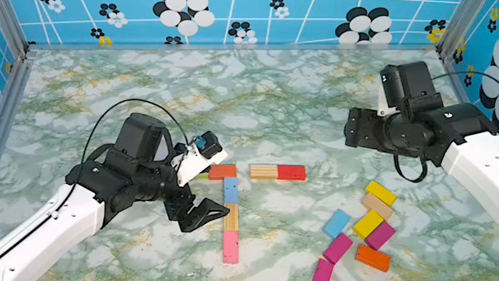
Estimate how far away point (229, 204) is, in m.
0.924
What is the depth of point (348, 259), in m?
0.868
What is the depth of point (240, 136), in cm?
104.6
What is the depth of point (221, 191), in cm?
95.5
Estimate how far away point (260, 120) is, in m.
1.078
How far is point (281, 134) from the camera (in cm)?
105.5
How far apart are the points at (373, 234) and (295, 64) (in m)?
0.477
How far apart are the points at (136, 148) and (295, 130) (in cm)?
52.7
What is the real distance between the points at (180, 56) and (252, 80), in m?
0.208
